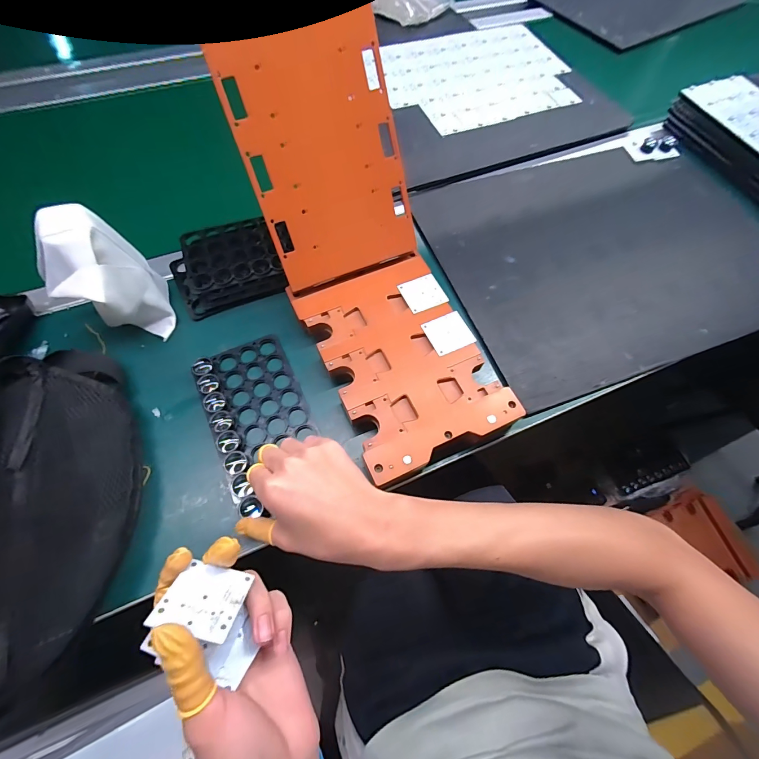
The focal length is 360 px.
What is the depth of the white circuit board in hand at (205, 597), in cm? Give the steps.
Opposite edges: (143, 625), (253, 575)
Physical size ≈ 7.3 cm
Size in pixels = √((253 - 143)² + (625 - 575)²) = 121 px
Distance from the camera = focal length · physical size / size in pixels = 360 · 7.3 / 121 = 21.7 cm
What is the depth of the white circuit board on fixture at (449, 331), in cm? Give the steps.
Opposite edges: (429, 341), (467, 325)
Physical size ≈ 4.6 cm
Size in pixels = √((467 - 429)² + (341 - 325)²) = 41 px
Distance from the camera = focal length · physical size / size in pixels = 360 · 4.6 / 41 = 40.4 cm
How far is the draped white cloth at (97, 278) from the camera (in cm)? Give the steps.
Opposite edges: (35, 243), (174, 310)
Physical size ≈ 16.4 cm
Size in pixels = √((174 - 35)² + (310 - 243)²) = 154 px
Distance from the camera = focal length · physical size / size in pixels = 360 · 16.4 / 154 = 38.3 cm
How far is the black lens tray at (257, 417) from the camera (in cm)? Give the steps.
Opposite edges: (214, 355), (265, 514)
Physical size ≈ 17.6 cm
Size in pixels = √((265 - 214)² + (514 - 355)²) = 167 px
Distance from the camera = focal length · physical size / size in pixels = 360 · 17.6 / 167 = 37.9 cm
